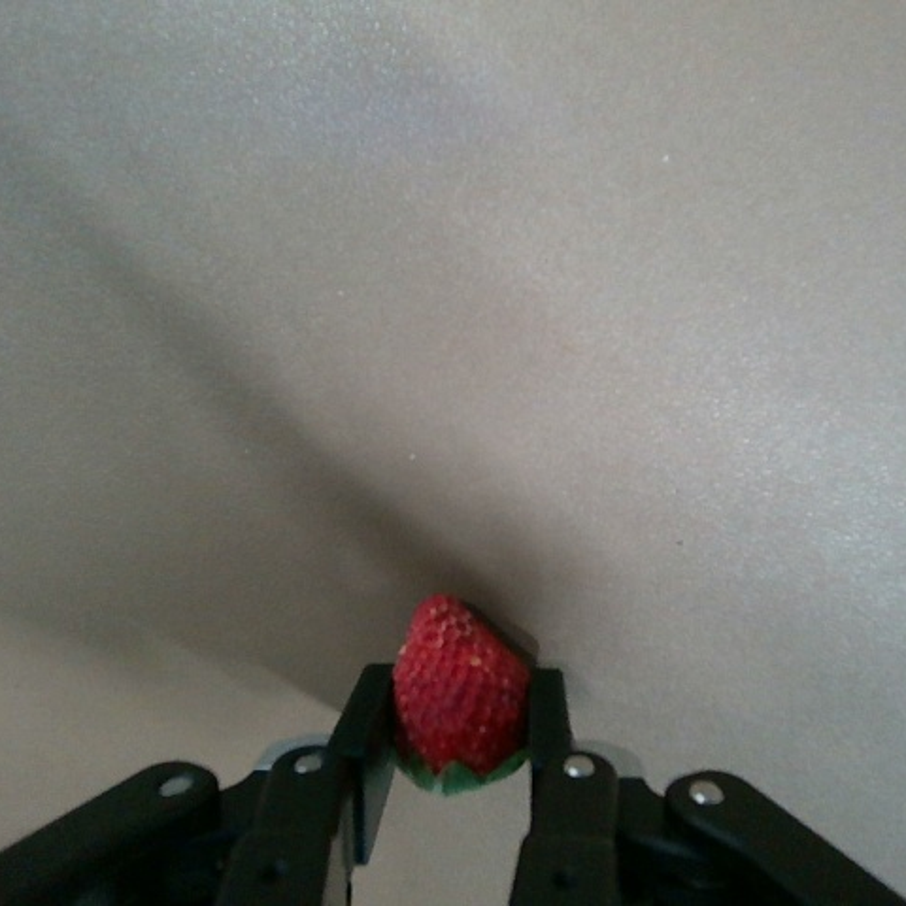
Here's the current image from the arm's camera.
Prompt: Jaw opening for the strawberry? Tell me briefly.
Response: 0.028 m, roughly.

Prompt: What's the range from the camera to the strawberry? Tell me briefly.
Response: Approximately 0.144 m.

